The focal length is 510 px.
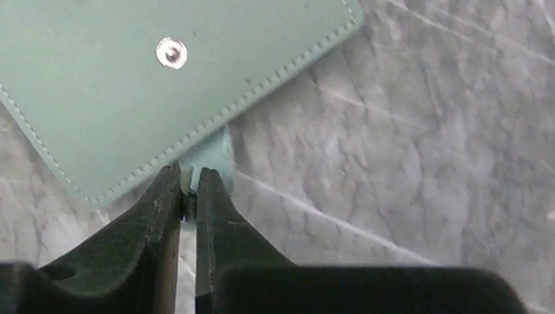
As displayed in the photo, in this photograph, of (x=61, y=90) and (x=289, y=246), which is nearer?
(x=61, y=90)

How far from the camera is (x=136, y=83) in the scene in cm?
15.9

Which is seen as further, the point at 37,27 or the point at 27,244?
the point at 27,244

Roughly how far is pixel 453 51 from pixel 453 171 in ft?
0.14

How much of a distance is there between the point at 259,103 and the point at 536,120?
0.310ft

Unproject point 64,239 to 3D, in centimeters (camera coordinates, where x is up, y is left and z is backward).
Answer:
(-3.0, 7.7, -17.8)

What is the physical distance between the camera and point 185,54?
158mm

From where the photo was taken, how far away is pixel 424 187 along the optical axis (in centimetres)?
18.6

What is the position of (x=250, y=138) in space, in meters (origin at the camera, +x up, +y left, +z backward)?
(0.007, 0.010, -0.176)

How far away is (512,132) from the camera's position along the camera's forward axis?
0.605ft

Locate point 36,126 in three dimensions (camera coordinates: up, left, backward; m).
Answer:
(0.010, 0.081, -0.161)

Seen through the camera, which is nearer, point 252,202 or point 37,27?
point 37,27

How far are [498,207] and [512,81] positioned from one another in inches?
1.75

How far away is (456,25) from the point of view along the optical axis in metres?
0.17

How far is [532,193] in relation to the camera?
0.19 meters

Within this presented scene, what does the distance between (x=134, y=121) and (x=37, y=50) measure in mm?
39

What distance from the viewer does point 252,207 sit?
7.17 inches

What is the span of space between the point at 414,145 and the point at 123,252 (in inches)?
4.89

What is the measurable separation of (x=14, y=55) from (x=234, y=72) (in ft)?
0.24

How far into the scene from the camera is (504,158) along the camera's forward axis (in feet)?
0.61

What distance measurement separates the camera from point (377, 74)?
0.572 ft
